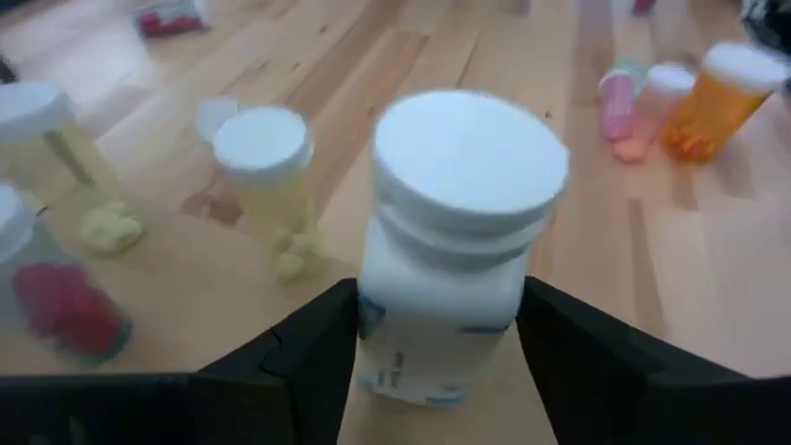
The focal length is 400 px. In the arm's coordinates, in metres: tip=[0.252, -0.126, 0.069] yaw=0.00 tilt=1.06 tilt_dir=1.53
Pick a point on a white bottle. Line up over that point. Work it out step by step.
White bottle: at (451, 249)
Going straight down, the gripper lands at: (436, 296)
Offset right in the image ≈ -0.004 m
Offset up in the image ≈ -0.012 m, after correcting for the viewing angle (in raw pixels, the point is above the landing spot)
Image right, in the arm's axes = (cos(yaw), sin(yaw)) = (cos(0.00), sin(0.00)) = (1.000, 0.000)
Image up, in the arm's axes = (-sin(yaw), cos(yaw)) = (0.000, 1.000)
Move = offset right * image right + offset up * image up = -0.004 * (1.000, 0.000) + (-0.012) * (0.000, 1.000) = (-0.004, -0.012) m
Target = tip + move = (0.252, -0.126) + (-0.004, -0.012) = (0.248, -0.138) m
Length of the move = sqrt((-0.004)^2 + (-0.012)^2) = 0.013 m
Lined up to begin with (within 0.02 m)? 0.013 < 0.02, so yes
